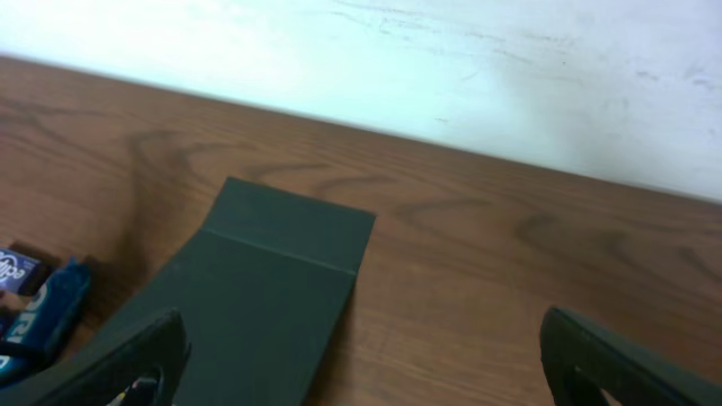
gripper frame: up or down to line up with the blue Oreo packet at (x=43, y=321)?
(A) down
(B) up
A
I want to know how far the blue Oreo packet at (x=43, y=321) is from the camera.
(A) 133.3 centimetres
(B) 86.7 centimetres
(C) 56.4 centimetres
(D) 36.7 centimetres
D
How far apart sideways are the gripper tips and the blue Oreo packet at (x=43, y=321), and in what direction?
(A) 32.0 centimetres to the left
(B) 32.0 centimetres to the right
A
